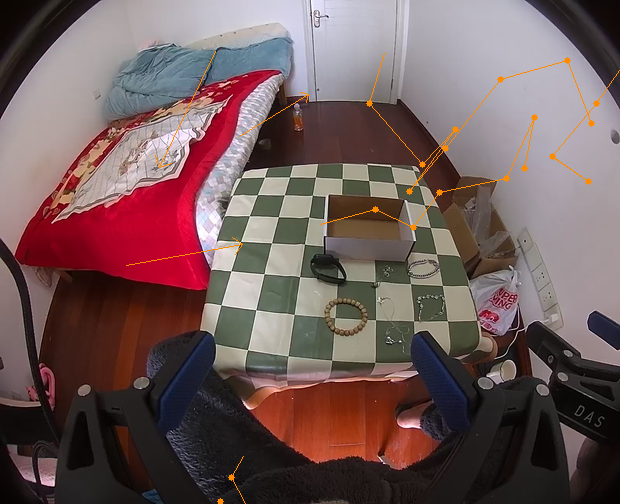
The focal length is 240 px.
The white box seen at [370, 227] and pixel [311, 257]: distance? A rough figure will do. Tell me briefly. I get 16 centimetres.
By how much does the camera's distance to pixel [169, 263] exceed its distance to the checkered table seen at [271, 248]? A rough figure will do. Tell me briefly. by 15 centimetres
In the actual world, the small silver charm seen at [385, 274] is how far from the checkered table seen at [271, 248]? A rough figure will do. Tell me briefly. I get 25 centimetres.
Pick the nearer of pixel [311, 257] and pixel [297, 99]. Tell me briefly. Should be pixel [311, 257].
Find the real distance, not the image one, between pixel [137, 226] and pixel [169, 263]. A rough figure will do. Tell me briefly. Roughly 17 centimetres.
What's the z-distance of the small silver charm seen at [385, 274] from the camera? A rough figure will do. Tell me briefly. About 48 centimetres.
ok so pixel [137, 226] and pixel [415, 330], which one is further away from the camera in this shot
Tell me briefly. Pixel [137, 226] is farther.
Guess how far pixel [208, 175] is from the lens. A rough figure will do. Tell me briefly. That's 65 centimetres.
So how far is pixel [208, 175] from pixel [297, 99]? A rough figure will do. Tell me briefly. Somewhere around 205 centimetres.
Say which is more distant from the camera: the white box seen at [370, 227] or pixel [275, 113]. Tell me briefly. Probably pixel [275, 113].
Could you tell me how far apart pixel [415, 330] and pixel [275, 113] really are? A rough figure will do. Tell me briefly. Just about 228 centimetres.
